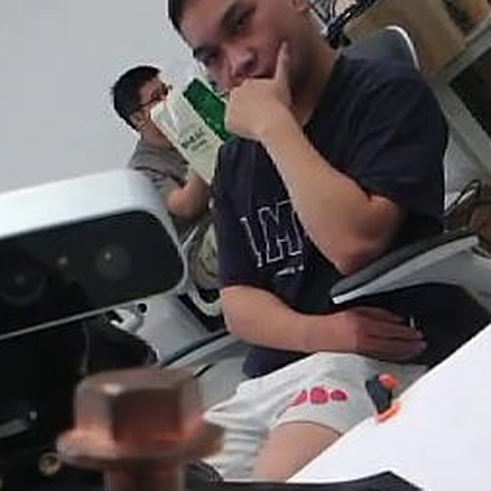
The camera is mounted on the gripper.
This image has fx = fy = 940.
Question: For a vector drawn from the copper bolt @ x=140, y=426 to the sleeve @ x=393, y=155 in image coordinates, does its horizontal component point right or left?
Answer: right

Question: From this camera angle, which side of the sleeve @ x=393, y=155 should you avoid searching to find the copper bolt @ x=140, y=426: right or left?
Answer: right

Question: Using a heat-style depth colormap where near is light and far is dark, would the copper bolt @ x=140, y=426 or the sleeve @ x=393, y=155 be the lighter patch? Answer the copper bolt @ x=140, y=426 or the sleeve @ x=393, y=155.
Answer: the copper bolt

